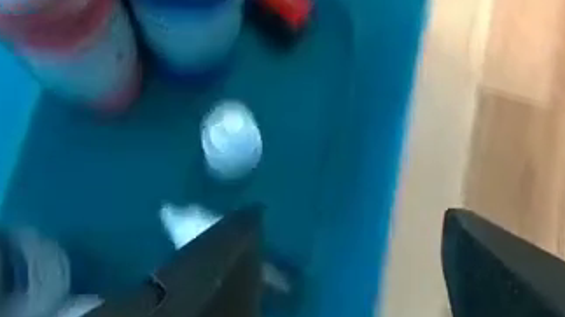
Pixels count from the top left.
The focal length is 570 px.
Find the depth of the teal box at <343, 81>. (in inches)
8.4 inches
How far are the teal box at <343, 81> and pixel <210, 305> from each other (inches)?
6.1 inches
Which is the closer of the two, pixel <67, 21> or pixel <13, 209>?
pixel <67, 21>
